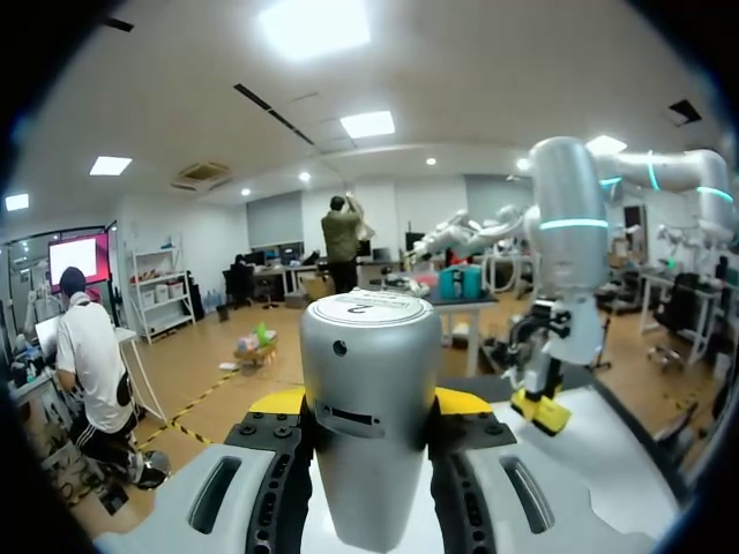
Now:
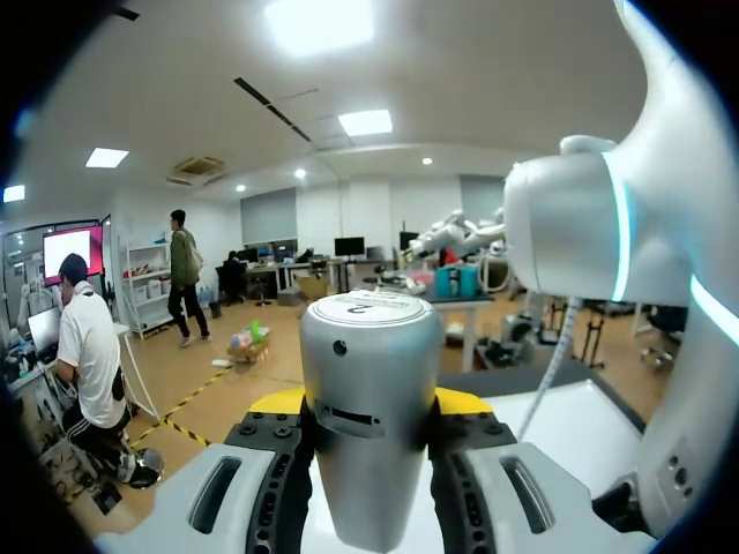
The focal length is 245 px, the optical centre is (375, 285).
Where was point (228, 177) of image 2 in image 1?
[232, 181]
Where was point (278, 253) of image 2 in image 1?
[285, 256]
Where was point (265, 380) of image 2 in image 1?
[271, 382]
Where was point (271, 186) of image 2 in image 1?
[276, 189]
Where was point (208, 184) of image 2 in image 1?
[213, 188]
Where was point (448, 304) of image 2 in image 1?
[452, 305]
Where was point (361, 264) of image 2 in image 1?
[368, 266]
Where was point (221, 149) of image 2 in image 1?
[224, 154]
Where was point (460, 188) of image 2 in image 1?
[465, 188]
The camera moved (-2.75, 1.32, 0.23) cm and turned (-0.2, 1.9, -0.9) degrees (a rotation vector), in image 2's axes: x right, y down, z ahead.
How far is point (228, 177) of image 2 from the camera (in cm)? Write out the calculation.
Same point in image 1: (232, 181)
Lens distortion: too large to triangulate
Estimated depth ≈ 354.0 cm
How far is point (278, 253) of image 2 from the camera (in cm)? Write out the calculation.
Same point in image 1: (285, 256)
Lens distortion: small
Without the rotation = (285, 256) rotated by (0.2, -1.9, 0.9) degrees = (276, 253)
Disparity in x = 276 - 278 = -2 px, too small to triangulate
Estimated depth ≈ 511.5 cm
